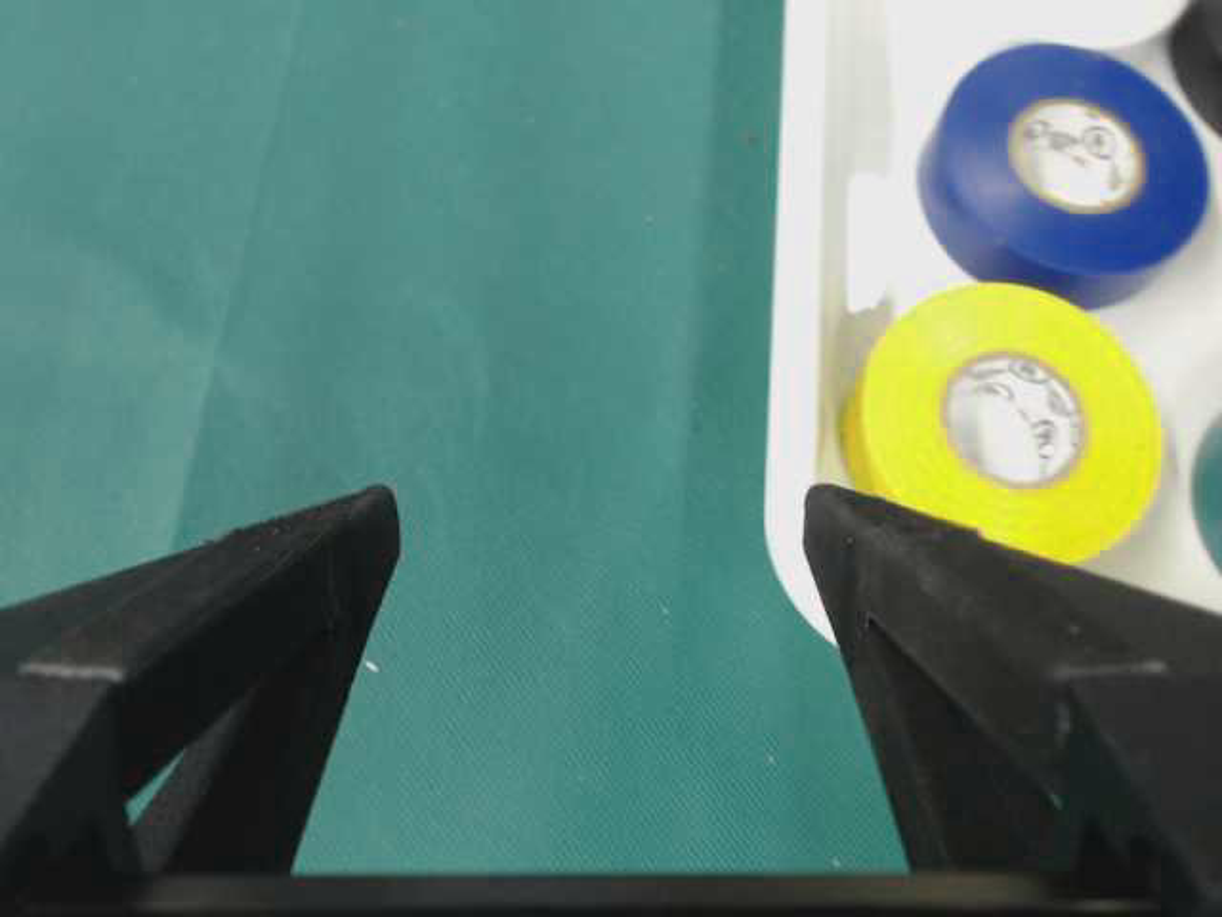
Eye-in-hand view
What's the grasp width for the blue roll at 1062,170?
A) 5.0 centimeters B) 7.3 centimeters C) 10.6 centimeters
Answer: B
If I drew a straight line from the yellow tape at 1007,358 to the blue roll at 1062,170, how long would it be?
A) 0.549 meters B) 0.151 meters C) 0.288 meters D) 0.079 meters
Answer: D
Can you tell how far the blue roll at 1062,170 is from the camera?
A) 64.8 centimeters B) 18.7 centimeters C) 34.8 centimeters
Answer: C
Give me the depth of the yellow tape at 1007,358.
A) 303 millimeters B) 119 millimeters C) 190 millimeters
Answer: A
